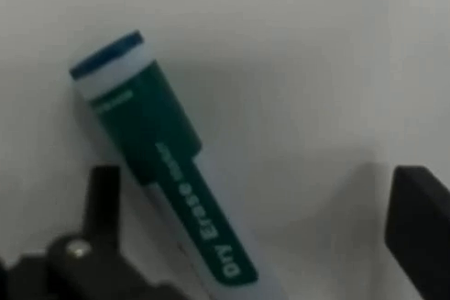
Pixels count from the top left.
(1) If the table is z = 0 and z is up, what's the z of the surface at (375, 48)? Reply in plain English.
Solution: Its height is 0.000 m.
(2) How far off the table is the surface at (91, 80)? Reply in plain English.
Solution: It's 0.020 m up.
